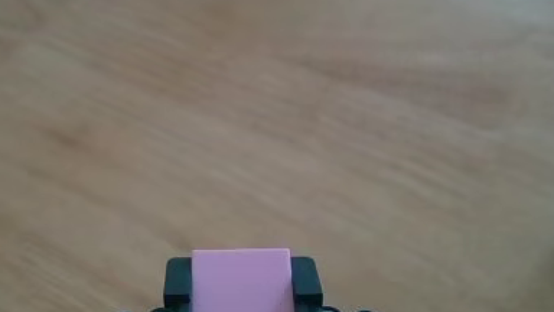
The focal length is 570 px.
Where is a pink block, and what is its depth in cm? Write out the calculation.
Position in the image: (243, 286)
Opposite edges: (192, 300), (292, 300)
Size in the image = 292 - 192 = 100 px
Real size ≈ 2.8 cm
Depth = focal length * real size / size in the image = 570 * 2.8 / 100 = 16.0 cm
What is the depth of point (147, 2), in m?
0.332
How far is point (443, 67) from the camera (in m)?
0.272
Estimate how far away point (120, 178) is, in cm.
25.7
